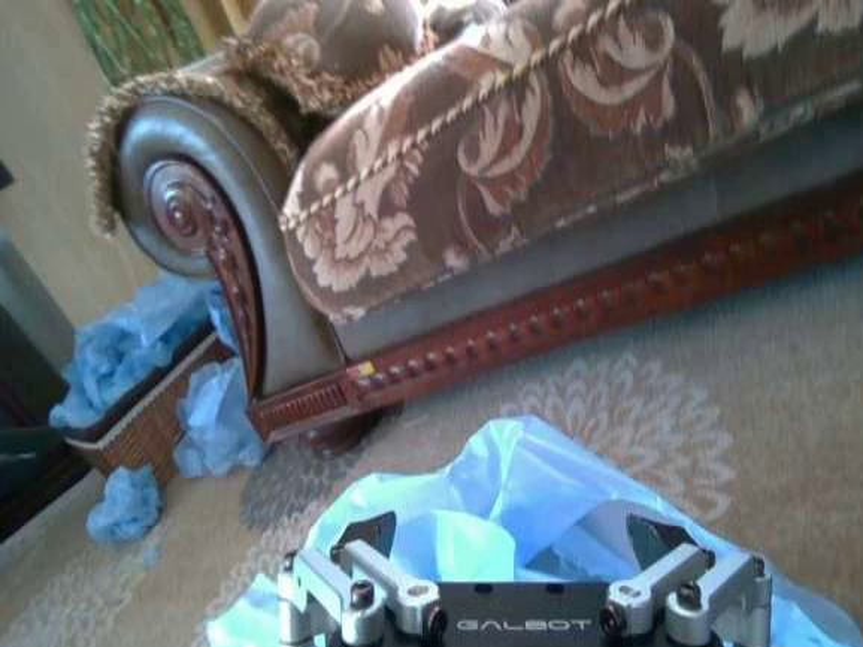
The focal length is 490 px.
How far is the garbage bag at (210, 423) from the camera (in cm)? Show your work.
True size ≈ 26.9 cm
Edge pixels: (196, 371), (225, 473)
Apparent size = √((225 - 196)² + (473 - 371)²) = 106 px
Distance = focal length × true size / apparent size = 490 × 26.9 / 106 = 124.3 cm
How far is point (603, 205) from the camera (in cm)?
63.7
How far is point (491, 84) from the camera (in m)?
0.619
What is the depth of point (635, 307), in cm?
77.0
